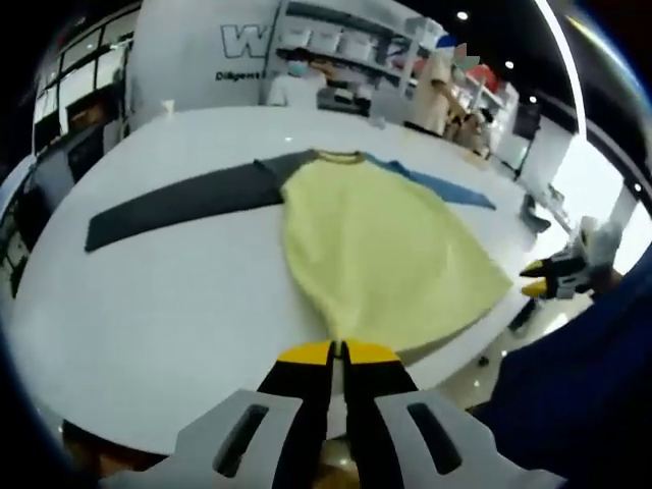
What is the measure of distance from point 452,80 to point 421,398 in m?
1.75

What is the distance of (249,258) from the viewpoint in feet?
0.69

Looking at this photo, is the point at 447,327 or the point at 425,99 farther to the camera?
the point at 425,99

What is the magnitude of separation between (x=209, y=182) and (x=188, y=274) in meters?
0.18

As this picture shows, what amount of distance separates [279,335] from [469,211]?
488 millimetres

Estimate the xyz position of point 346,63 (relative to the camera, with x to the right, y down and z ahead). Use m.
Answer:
(0.195, -2.275, 2.029)

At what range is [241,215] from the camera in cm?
25.7

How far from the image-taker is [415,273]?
0.24 metres

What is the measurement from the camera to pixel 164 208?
234mm

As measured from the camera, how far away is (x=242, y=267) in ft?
0.66

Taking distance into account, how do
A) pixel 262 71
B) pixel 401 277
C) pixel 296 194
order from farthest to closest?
pixel 262 71 > pixel 296 194 > pixel 401 277

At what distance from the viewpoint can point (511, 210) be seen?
1.951 feet

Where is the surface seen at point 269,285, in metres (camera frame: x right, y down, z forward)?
(-0.058, 0.039, 0.193)

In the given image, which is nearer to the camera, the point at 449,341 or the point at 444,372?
the point at 444,372

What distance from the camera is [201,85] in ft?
5.47

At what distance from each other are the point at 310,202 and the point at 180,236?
0.18 metres

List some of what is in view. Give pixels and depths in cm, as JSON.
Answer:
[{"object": "white tabletop", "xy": [153, 296], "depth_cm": 14.8}]

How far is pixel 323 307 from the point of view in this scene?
0.18 m
